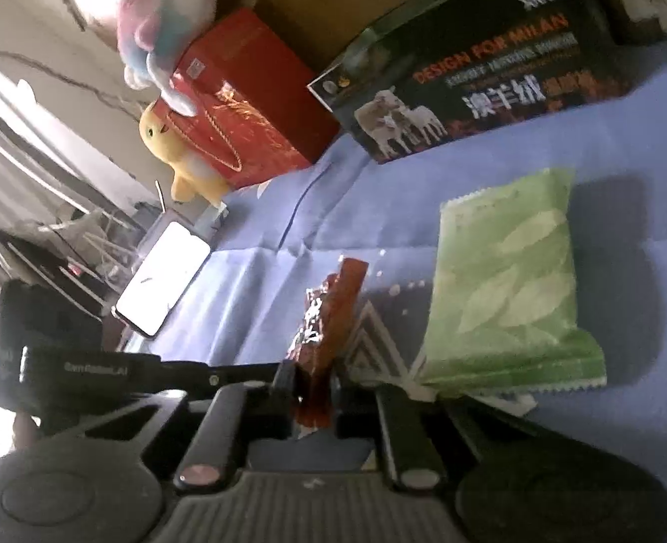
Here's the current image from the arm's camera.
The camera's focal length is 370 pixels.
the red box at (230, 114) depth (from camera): 39.1 cm
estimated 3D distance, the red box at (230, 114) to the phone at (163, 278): 23.6 cm
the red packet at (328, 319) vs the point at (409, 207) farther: the point at (409, 207)
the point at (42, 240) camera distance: 70.6 cm
